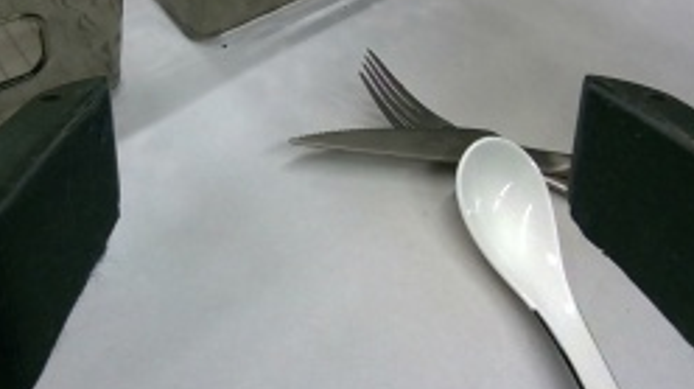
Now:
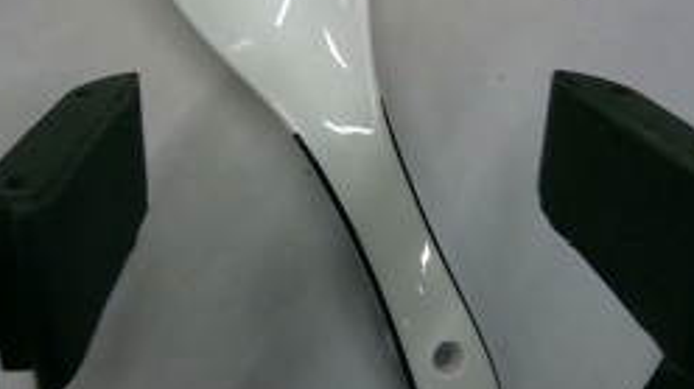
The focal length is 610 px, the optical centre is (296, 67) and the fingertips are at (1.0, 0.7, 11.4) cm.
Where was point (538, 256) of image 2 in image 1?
out of view
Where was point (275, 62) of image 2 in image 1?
[520, 271]
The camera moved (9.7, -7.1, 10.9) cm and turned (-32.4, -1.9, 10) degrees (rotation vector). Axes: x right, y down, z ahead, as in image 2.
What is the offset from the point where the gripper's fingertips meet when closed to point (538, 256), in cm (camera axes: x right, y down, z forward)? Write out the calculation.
In image 1: out of view, so can't triangulate
Estimated depth ≈ 12.9 cm
Right of the camera = (x − centre x) × depth ÷ focal length = (538 − 296) × 12.9 ÷ 610 = 5.1 cm
Down from the camera = (y − centre y) × depth ÷ focal length = (256 − 67) × 12.9 ÷ 610 = 4.0 cm
From the fingertips = (right, down, depth) − fingertips = (5.1, 4.0, 12.9) − (1.0, 0.7, 11.4) = (4.1, 3.3, 1.5) cm
Between the fingers? no
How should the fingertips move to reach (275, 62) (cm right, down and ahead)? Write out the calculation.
In image 1: (520, 271)
Lens distortion: small
Corrected for the turn = (520, 271) rotated by (32.4, 1.9, -10) degrees = (544, -127)
Shift in x = 544 − 275 = 269 px
Pixels from centre = 544 − 296 = 248 px
Depth = (focal length × move right − pixels from centre × move ahead) ÷ shift = (610 × 9.7 − 248 × 10.9) ÷ 269 = (5917 − 2703.2) ÷ 269 = 3213.8 ÷ 269 = 11.9 cm
Right of the camera = (x − centre x) × depth ÷ focal length = (275 − 296) × 11.9 ÷ 610 = -0.4 cm
Down from the camera = (y − centre y) × depth ÷ focal length = (62 − 67) × 11.9 ÷ 610 = -0.1 cm
From the fingertips = (right, down, depth) − fingertips = (-0.4, -0.1, 11.9) − (1.0, 0.7, 11.4) = (-1.4, -0.8, 0.5) cm
Between the fingers? maybe
